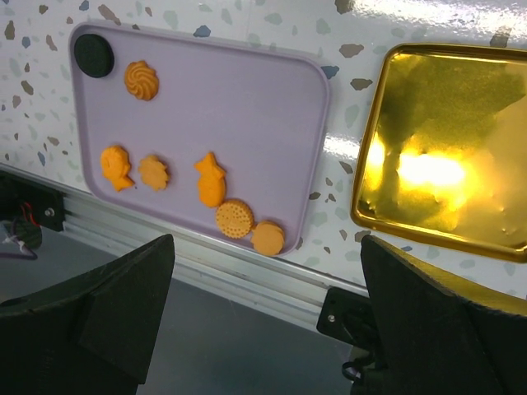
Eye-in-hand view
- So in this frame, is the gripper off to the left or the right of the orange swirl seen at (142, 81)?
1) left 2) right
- 2)
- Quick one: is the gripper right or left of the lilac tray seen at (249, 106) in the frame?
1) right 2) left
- 1)
